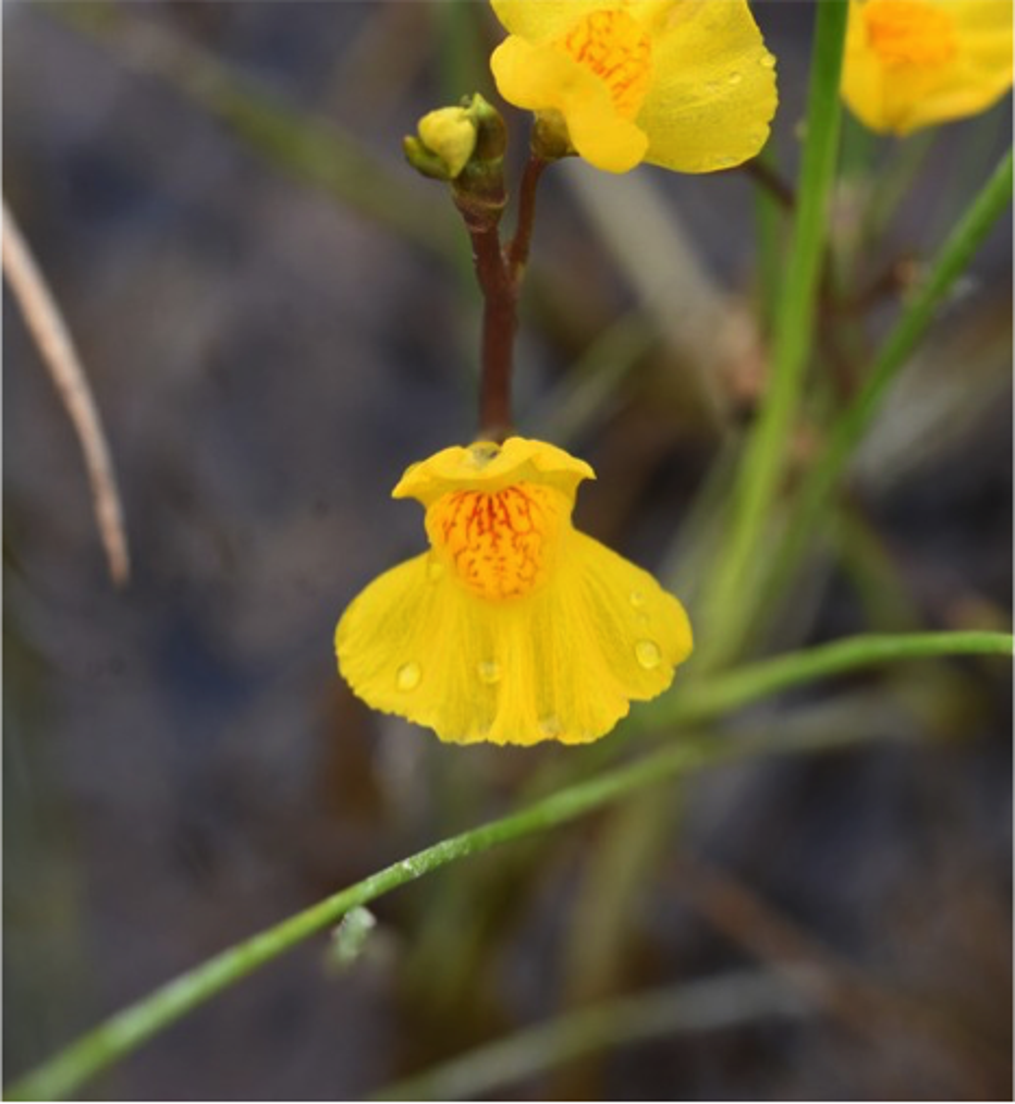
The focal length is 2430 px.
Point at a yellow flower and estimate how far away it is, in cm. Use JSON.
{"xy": [510, 608], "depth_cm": 10.4}
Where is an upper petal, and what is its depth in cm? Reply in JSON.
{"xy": [493, 469], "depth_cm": 10.1}
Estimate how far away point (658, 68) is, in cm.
9.9
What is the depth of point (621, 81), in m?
0.10
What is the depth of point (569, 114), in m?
0.10
